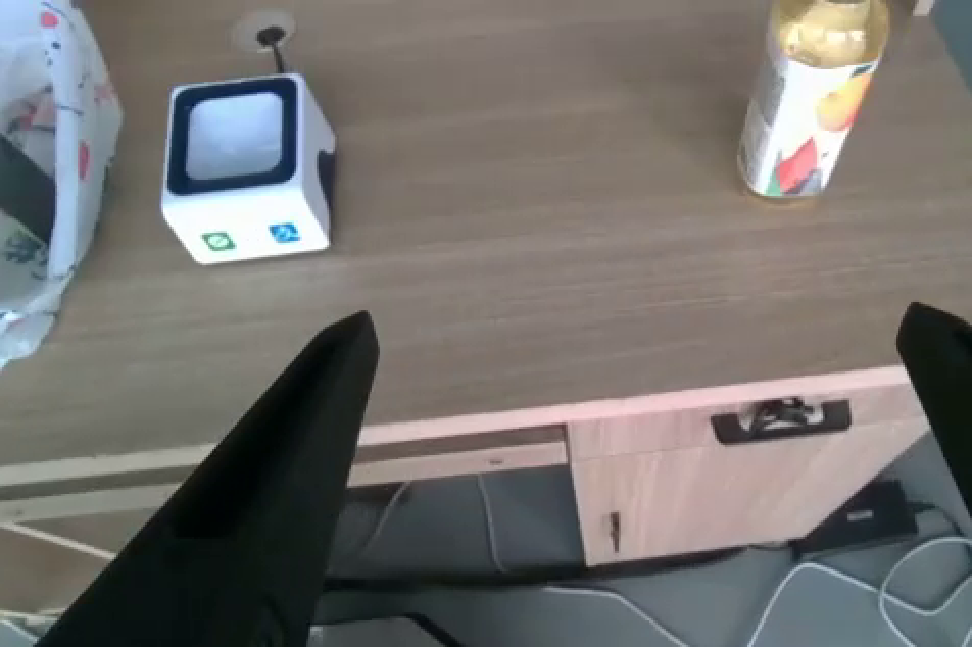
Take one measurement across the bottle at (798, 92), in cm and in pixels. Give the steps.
Actual size ≈ 6.4 cm
Edges: (758, 83), (858, 107)
Size in the image = √((858 − 758)² + (107 − 83)²) = 103 px
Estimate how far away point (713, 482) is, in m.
0.68
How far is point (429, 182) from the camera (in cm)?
51.0
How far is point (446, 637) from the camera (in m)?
1.02
